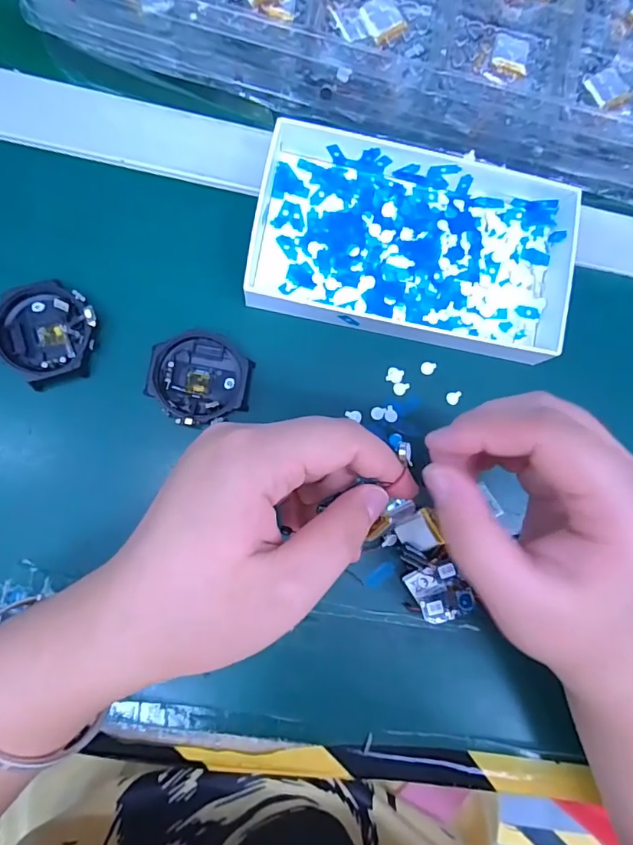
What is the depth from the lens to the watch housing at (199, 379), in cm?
26.3
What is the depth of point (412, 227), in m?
0.262
